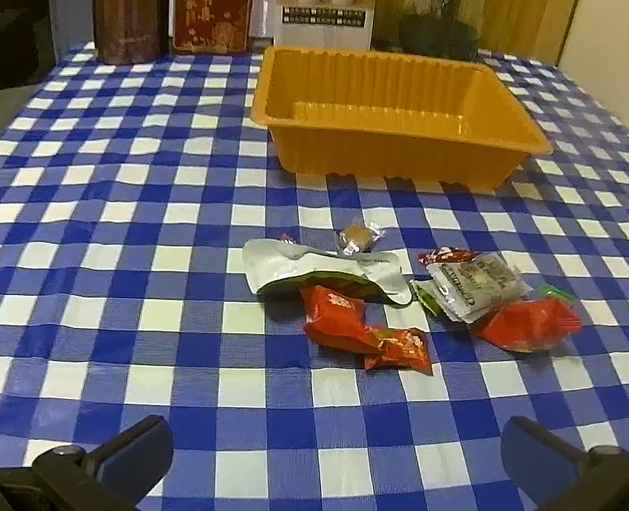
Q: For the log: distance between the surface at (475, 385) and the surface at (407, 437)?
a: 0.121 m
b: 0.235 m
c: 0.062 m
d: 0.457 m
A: c
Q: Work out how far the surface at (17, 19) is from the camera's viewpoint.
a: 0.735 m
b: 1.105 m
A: a
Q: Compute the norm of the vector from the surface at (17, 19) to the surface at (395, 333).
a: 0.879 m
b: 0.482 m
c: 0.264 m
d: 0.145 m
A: a
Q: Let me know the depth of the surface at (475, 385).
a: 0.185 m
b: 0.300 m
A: b
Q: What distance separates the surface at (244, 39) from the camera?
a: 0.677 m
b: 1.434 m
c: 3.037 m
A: a
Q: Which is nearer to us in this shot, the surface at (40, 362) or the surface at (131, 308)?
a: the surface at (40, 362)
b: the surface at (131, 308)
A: a
